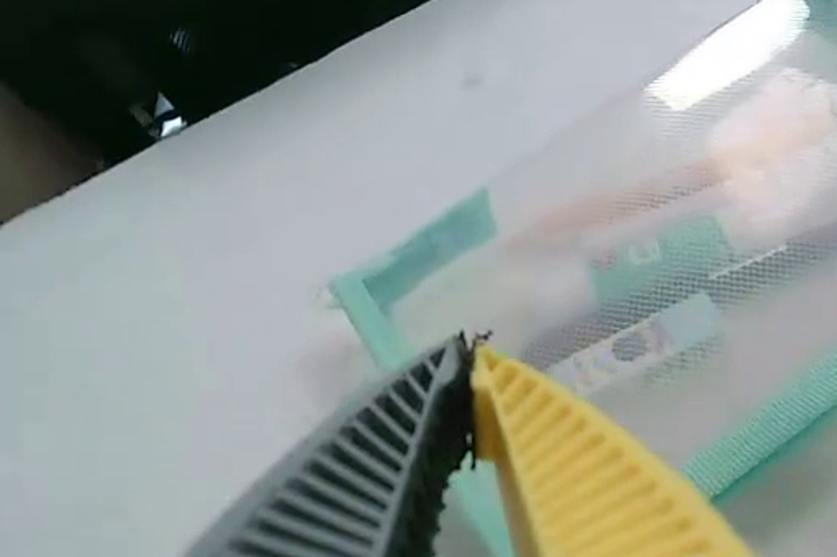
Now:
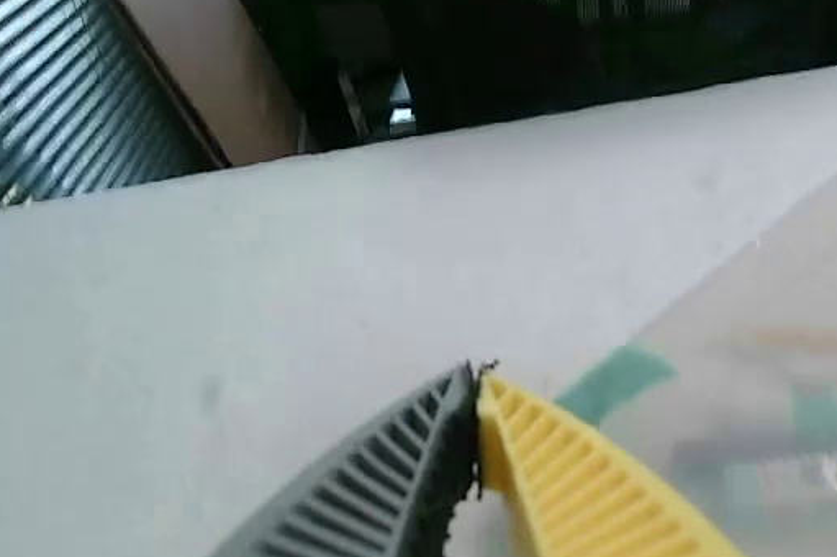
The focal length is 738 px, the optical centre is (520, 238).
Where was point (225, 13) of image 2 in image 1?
out of view
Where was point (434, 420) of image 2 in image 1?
on the gripper
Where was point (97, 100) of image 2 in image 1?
out of view
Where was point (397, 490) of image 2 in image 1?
on the gripper
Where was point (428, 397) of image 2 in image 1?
on the gripper
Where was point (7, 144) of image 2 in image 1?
out of view
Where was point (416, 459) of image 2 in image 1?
on the gripper
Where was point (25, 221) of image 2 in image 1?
out of view
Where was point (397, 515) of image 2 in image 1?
on the gripper
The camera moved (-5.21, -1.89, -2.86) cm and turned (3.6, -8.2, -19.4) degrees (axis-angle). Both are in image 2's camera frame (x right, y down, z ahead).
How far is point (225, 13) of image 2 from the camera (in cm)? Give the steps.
Match in image 1: out of view, so can't triangulate
Depth by eye ≈ 115.7 cm
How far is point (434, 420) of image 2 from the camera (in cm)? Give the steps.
Match in image 1: it moves with the camera, so can't triangulate
Depth by eye ≈ 11.3 cm
